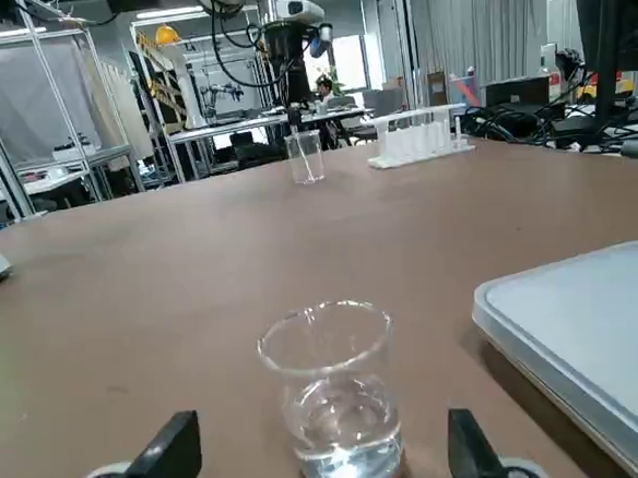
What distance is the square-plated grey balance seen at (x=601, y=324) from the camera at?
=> 21.0 centimeters.
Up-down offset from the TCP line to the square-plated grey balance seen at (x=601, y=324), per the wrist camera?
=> 1.8 centimeters up.
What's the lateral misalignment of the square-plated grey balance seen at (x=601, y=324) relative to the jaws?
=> 13.4 centimeters right.
